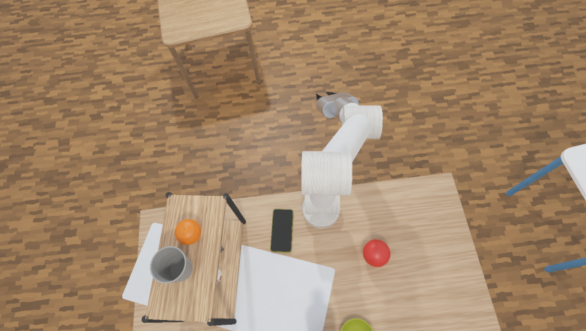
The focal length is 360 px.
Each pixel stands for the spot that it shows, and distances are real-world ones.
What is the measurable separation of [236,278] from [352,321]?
366 mm

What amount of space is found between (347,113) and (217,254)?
0.50m

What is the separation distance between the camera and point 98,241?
5.899 feet

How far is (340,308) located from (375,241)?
0.23 m

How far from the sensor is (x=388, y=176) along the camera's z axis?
186.4 cm

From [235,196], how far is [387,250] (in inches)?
39.10

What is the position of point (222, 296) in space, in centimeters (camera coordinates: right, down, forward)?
(-21.4, 39.6, 108.1)

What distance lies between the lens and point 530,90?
79.84 inches

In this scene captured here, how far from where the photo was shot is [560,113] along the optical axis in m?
1.96

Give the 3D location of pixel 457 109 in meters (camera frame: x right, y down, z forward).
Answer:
(0.923, -0.315, 2.002)

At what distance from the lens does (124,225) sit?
5.986ft

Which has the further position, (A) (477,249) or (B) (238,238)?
(A) (477,249)

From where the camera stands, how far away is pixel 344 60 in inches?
85.59

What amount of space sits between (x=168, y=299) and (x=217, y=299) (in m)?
0.26

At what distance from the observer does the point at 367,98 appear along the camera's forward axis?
2059 mm

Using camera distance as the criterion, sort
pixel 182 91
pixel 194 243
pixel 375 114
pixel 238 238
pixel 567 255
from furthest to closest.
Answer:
pixel 182 91
pixel 567 255
pixel 238 238
pixel 375 114
pixel 194 243

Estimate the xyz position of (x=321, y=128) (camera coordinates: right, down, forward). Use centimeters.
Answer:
(16.0, -20.6, 199.4)

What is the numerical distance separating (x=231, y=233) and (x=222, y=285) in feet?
0.53

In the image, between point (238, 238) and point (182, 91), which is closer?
point (238, 238)

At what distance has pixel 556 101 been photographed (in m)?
1.99

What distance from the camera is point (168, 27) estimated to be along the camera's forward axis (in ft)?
5.69

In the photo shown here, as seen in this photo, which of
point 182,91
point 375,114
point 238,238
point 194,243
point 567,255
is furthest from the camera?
point 182,91
